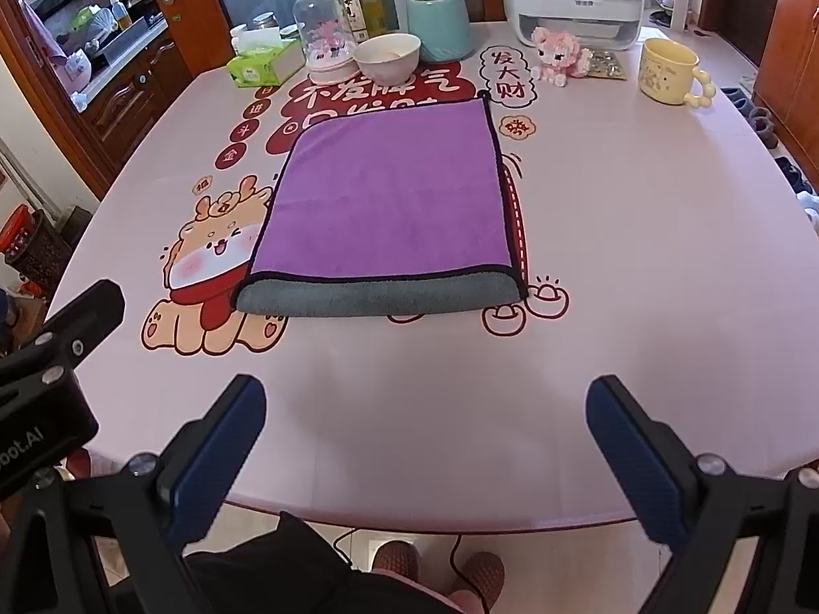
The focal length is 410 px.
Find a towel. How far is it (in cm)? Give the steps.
Pixel: (388, 205)
Opposite edges: (259, 234), (507, 199)
Apparent size = √((507 - 259)² + (234 - 199)²) = 250 px
True size ≈ 29.7 cm
Distance from the camera = focal length · true size / apparent size = 410 · 29.7 / 250 = 48.7 cm
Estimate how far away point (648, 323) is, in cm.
34.1
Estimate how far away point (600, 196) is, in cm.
43.8
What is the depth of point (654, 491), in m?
0.070
